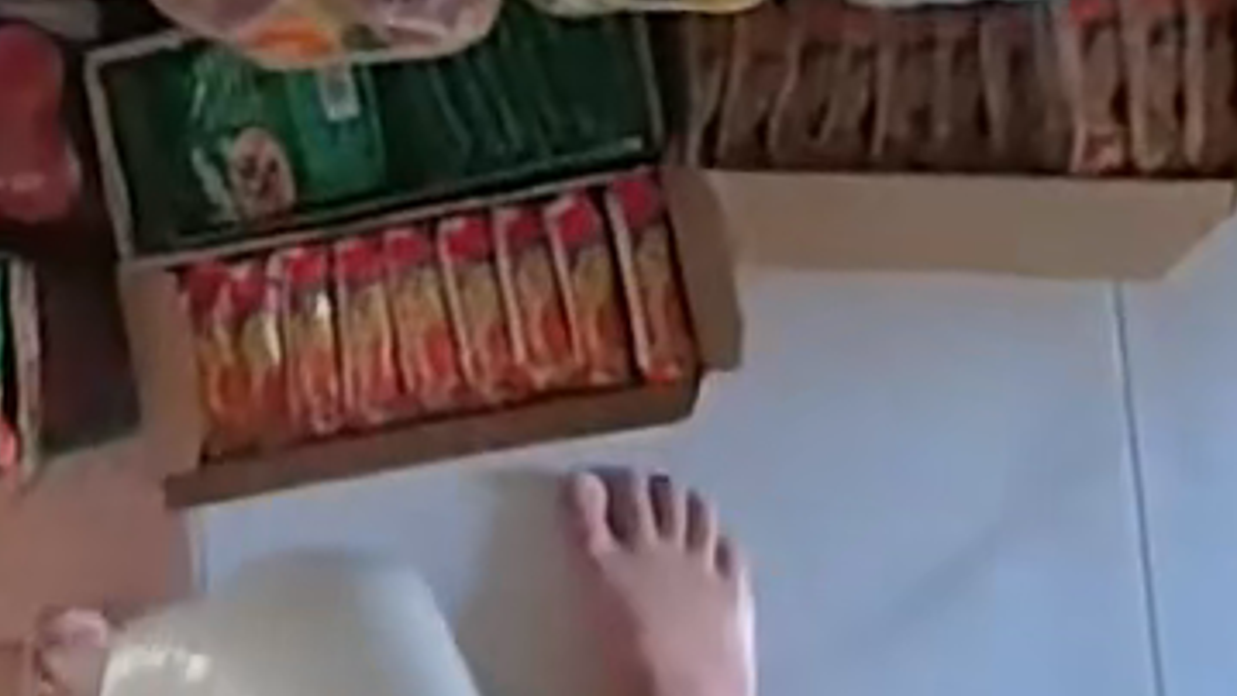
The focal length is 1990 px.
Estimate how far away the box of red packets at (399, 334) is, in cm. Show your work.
Opposite edges: (136, 393), (739, 279)
True span ≈ 33.5 cm
Span in the image = sqrt((739 - 136)^2 + (393 - 279)^2) = 614 px
Distance = focal length * true span / span in the image = 1990 * 33.5 / 614 = 108.6 cm
